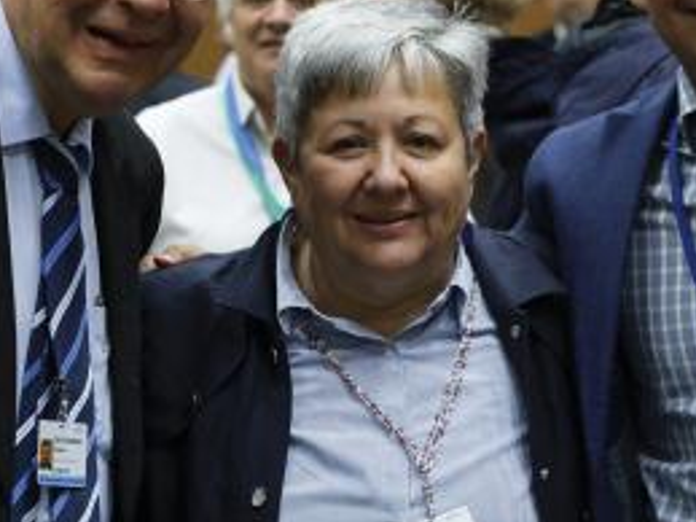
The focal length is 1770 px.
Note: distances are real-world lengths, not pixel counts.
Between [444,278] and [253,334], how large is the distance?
257mm

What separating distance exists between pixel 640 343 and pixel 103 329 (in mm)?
712

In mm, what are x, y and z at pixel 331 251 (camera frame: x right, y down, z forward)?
(-20, -12, 2230)

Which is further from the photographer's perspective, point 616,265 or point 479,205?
point 479,205

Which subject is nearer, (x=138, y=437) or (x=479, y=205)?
(x=138, y=437)

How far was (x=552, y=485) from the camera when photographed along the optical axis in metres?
2.24

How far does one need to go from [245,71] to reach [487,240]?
1.34 m

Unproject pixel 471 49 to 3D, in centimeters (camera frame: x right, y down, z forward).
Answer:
(16, -27, 226)

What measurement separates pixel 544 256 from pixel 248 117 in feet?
4.19

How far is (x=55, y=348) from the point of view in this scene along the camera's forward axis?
2169mm

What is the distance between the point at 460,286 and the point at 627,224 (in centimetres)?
26

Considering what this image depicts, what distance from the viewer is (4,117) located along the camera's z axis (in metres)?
2.18

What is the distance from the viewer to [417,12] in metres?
2.27

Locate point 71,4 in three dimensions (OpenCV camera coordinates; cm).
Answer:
(-33, -31, 214)

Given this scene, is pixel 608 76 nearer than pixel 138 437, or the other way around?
pixel 138 437

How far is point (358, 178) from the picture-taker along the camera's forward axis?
2.17m

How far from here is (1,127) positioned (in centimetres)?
217

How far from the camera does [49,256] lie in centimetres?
220

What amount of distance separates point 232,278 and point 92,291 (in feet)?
0.61

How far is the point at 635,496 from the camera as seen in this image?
2365mm

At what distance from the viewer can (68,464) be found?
84.0 inches
